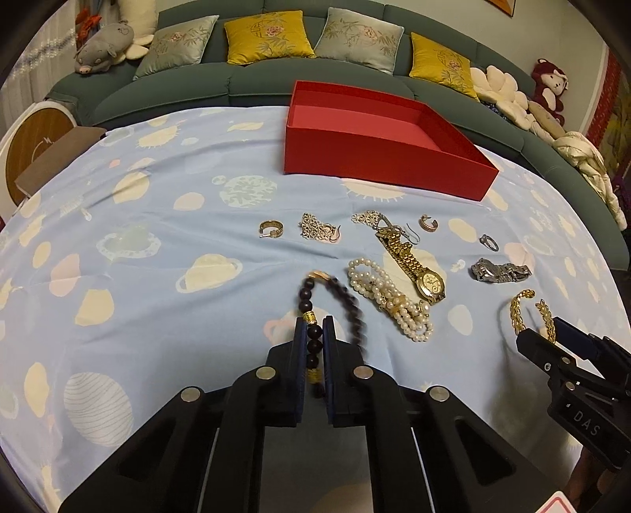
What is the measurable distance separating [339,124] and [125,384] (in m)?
0.382

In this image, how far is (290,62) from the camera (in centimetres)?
75.4

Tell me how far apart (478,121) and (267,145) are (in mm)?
1049

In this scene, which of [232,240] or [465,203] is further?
[465,203]

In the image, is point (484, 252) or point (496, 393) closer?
point (496, 393)

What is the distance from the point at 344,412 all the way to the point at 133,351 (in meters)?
0.124

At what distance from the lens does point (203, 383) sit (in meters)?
0.108

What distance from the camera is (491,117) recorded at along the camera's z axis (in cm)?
77.9

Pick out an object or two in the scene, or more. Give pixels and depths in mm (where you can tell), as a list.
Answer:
- dark bead bracelet (308,300)
- pearl bracelet (389,302)
- red box (379,166): 216 mm

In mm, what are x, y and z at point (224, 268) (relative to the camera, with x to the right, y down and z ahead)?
(-60, 2, 152)

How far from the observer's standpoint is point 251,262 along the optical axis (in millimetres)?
158

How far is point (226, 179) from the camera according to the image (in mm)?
212

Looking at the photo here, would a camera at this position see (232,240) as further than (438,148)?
No

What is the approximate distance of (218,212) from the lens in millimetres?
184

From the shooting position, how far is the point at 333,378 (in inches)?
3.09

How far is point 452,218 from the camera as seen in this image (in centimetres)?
21.5

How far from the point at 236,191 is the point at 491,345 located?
242mm

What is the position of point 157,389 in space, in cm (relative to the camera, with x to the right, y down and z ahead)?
(-8.7, 6.8, 10.0)
